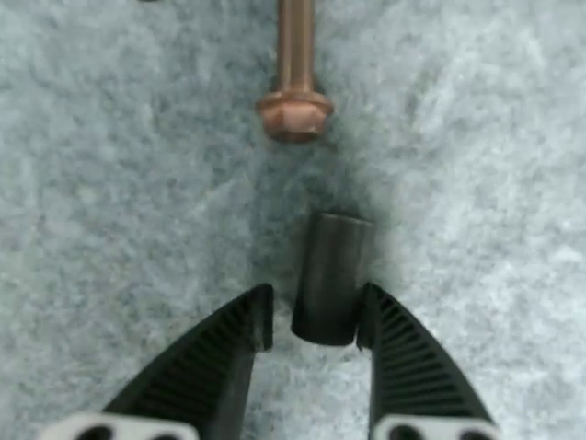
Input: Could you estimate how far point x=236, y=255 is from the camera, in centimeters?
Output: 11.8 cm
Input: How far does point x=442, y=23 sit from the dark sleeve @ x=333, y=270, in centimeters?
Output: 7.3 cm
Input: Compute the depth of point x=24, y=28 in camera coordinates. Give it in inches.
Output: 4.4 in
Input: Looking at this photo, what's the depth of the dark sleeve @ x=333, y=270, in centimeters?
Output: 10.9 cm
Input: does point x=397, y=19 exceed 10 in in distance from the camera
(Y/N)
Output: N
